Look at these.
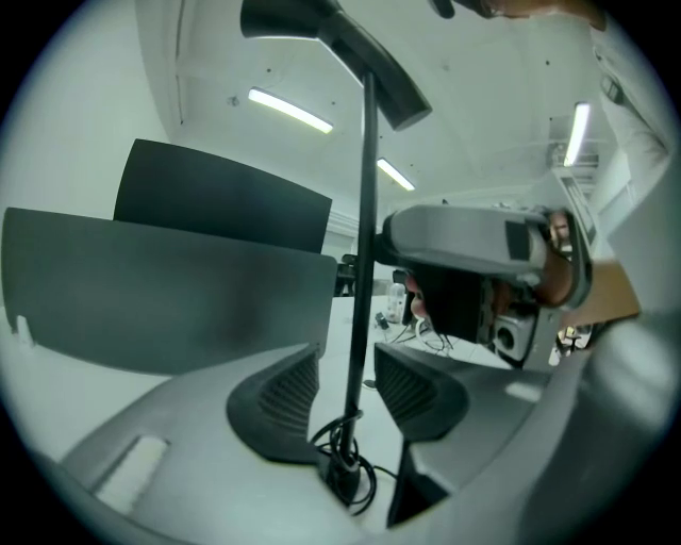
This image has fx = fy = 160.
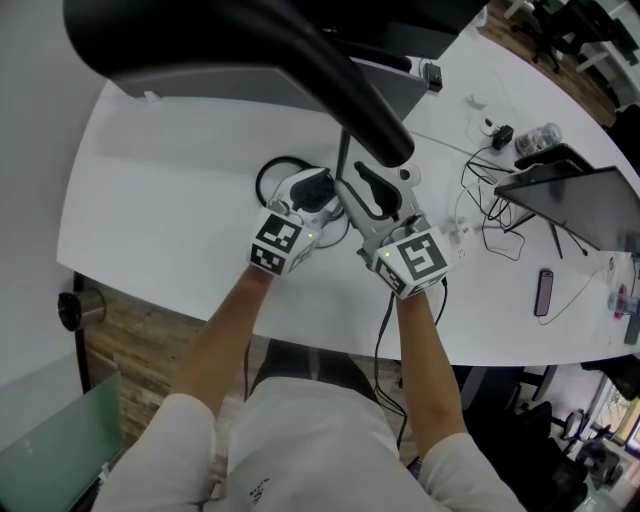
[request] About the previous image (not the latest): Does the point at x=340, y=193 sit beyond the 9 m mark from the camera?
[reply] no
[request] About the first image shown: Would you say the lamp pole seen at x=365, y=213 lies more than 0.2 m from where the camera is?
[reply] no
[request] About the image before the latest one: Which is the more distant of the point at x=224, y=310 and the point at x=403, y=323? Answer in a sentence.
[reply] Between the point at x=224, y=310 and the point at x=403, y=323, the more distant from the lens is the point at x=403, y=323.
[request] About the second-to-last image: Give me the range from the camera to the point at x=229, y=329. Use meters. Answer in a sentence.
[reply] Measured from the camera, the point at x=229, y=329 is 0.24 m away.
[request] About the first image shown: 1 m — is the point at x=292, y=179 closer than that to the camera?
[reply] no
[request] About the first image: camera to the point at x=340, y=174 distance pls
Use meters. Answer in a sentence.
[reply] The estimated depth of the point at x=340, y=174 from the camera is 3.63 m.
